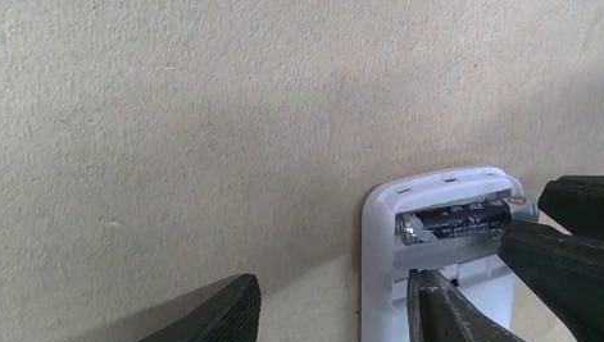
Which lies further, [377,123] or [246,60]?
[377,123]

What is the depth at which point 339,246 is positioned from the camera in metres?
0.162

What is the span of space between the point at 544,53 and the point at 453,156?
4.8 cm

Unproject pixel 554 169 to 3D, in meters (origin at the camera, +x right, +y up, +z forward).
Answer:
(0.094, 0.001, 0.195)

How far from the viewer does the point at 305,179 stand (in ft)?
0.497

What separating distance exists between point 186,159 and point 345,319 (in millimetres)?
72

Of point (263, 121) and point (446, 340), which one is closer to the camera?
point (446, 340)

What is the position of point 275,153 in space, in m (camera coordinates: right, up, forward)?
(-0.007, 0.005, 0.146)

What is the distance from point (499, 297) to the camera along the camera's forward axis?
175 millimetres

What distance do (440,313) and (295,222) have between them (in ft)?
0.185

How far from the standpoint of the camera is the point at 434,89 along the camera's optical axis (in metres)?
0.162

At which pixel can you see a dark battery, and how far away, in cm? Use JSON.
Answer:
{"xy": [457, 222], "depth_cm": 16.0}

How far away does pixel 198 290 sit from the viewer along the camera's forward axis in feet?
0.480

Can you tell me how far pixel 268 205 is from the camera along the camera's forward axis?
14.9 cm

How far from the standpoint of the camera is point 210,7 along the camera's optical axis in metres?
0.130

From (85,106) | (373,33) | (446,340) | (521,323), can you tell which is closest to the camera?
(446,340)

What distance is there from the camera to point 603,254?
12.3 cm

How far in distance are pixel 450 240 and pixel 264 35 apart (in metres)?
0.079
